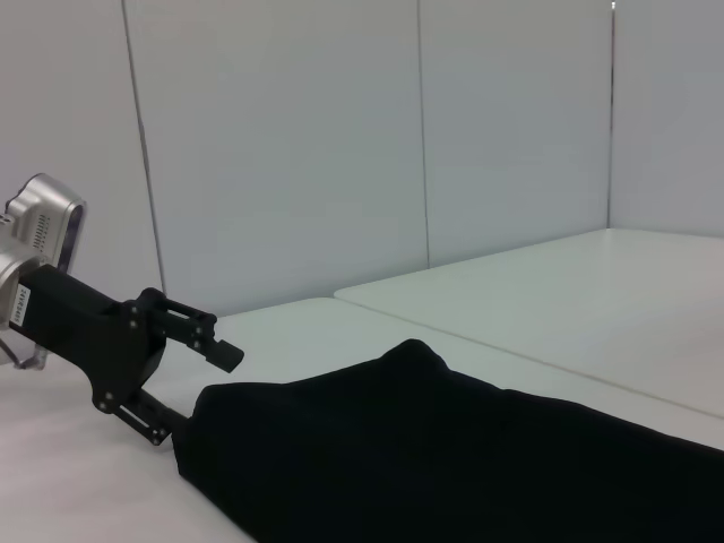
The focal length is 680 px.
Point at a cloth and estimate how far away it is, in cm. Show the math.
Position in the image: (453, 454)
Edge pixels: (173, 441), (691, 441)
Size in pixels = 691 - 173 = 518 px
True size ≈ 33.1 cm
Depth = focal length * true size / size in pixels = 680 * 33.1 / 518 = 43.5 cm
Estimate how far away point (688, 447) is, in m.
0.414
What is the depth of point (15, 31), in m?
0.670
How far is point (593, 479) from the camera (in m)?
0.392
